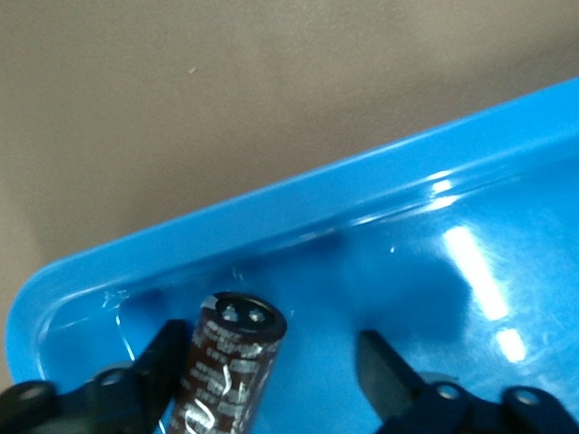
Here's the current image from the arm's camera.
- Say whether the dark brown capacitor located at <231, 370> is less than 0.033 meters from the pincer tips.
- no
